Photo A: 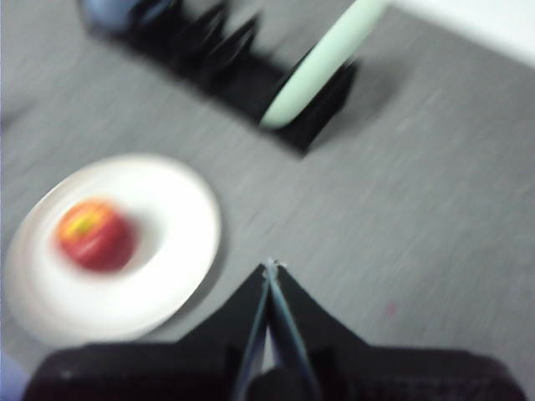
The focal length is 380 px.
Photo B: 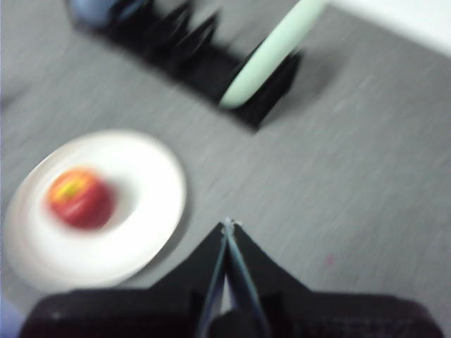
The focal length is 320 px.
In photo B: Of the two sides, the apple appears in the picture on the left.
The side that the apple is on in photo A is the left.
